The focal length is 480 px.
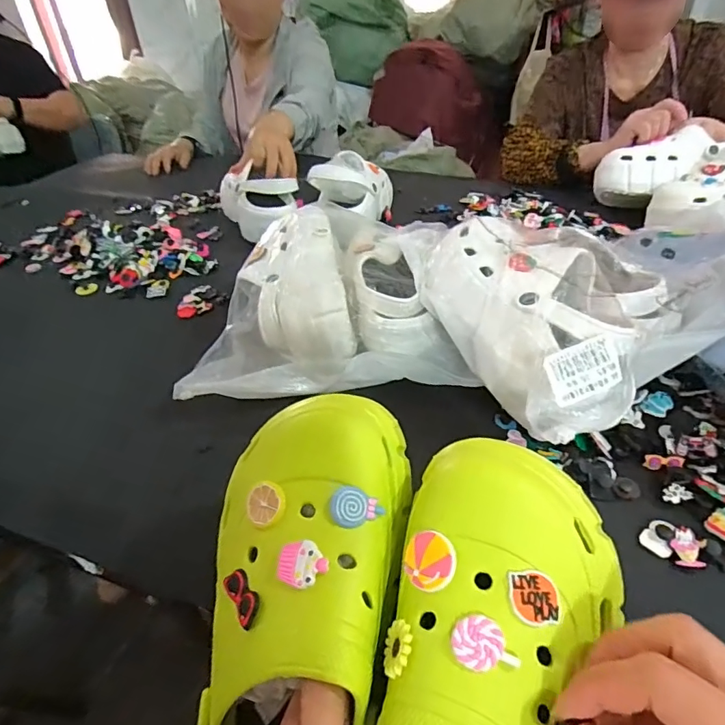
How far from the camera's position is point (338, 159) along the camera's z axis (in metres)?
0.79

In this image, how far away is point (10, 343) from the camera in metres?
0.85

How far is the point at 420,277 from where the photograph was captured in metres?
0.49

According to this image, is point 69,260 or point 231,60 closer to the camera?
point 69,260

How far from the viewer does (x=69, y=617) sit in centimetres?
97.5

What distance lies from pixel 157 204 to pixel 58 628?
0.88 meters

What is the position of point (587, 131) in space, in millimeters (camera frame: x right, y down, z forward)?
(486, -498, 1025)

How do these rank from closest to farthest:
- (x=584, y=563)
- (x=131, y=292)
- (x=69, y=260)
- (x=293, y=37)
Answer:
(x=584, y=563) → (x=131, y=292) → (x=69, y=260) → (x=293, y=37)

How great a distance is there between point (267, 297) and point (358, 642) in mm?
354

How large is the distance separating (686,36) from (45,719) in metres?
1.76

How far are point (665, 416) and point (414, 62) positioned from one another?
2.16 metres

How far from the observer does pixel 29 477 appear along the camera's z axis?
95.2 centimetres

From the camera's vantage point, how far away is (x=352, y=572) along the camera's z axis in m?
0.24

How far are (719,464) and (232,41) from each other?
1.30 meters

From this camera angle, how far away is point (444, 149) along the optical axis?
6.179ft

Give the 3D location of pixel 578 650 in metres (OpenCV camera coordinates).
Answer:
(0.097, 0.130, 0.214)

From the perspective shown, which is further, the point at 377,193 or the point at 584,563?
the point at 377,193

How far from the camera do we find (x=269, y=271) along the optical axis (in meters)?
0.54

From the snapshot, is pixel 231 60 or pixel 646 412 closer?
pixel 646 412

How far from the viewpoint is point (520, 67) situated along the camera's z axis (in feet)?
7.68

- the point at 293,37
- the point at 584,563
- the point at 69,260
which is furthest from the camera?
the point at 293,37

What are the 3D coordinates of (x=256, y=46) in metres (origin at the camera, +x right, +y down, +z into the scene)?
(-0.254, -0.752, 1.133)

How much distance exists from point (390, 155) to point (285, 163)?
116.6 centimetres
